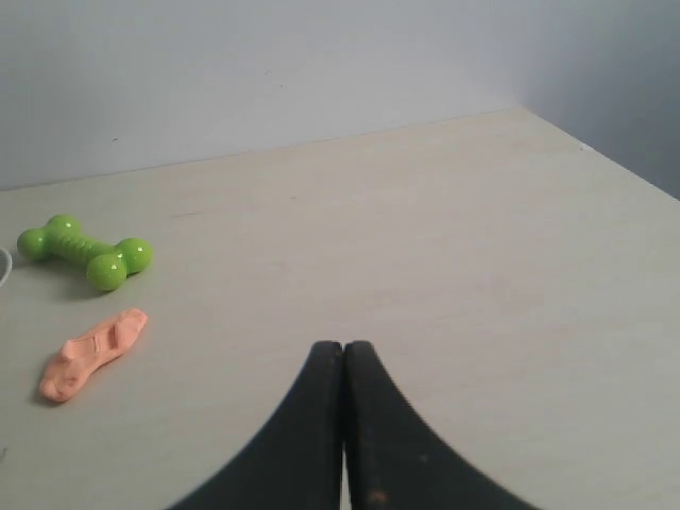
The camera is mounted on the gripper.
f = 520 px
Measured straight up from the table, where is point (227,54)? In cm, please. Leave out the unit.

12.6

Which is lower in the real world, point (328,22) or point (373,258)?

point (373,258)

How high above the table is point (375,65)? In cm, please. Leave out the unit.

9.0

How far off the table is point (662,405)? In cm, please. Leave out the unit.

0.0

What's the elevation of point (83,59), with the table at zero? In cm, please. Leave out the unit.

14.0

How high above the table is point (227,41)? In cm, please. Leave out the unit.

14.1

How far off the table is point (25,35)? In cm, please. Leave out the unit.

17.2

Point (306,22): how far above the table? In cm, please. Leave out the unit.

15.0

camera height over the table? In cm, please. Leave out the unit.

27.0

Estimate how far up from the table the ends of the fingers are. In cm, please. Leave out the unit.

17.7

